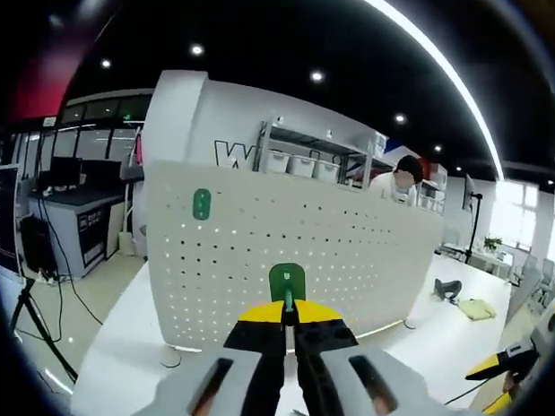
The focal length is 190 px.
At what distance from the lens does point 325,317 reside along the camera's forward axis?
0.257 feet

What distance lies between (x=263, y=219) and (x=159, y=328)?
0.376 m

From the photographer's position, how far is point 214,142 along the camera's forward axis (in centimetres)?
246.3

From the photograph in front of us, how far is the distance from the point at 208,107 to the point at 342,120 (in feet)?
7.370

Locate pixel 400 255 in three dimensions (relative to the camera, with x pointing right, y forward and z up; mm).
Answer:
(296, 378, -115)

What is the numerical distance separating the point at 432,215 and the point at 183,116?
104.11 inches

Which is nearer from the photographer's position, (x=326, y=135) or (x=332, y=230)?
(x=332, y=230)

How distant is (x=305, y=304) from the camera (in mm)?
96

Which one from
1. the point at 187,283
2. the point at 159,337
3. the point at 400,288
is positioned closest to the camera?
the point at 187,283

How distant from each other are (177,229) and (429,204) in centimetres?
452.9

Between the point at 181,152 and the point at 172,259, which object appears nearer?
the point at 172,259

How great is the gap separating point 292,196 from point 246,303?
0.654ft

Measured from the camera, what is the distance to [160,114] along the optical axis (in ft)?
6.387

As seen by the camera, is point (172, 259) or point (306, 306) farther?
point (172, 259)

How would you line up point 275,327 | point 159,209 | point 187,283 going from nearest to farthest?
point 275,327 < point 159,209 < point 187,283

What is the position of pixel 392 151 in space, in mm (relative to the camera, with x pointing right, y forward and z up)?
(2430, 3380, 1216)

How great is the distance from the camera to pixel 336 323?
0.235 ft

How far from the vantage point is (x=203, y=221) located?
0.261m

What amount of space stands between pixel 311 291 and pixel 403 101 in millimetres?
3487

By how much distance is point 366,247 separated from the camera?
0.342 meters

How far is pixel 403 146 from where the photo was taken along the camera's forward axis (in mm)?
3470

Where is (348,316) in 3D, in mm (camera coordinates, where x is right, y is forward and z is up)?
(163, 367, -254)

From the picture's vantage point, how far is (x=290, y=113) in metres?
2.699
